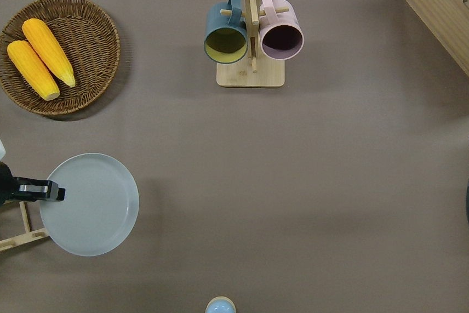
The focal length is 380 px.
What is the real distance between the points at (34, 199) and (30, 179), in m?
0.034
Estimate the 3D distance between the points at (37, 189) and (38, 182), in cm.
4.7
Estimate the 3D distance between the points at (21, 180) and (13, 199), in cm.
3.5
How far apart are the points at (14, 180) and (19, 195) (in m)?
0.036
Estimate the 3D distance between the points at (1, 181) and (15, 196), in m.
0.050
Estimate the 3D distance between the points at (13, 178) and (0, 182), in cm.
2.2
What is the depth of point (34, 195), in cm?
59.9
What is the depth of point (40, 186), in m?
0.567
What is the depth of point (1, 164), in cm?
54.2
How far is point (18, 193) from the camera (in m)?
0.552
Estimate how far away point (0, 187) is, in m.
0.524
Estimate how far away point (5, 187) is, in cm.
53.1
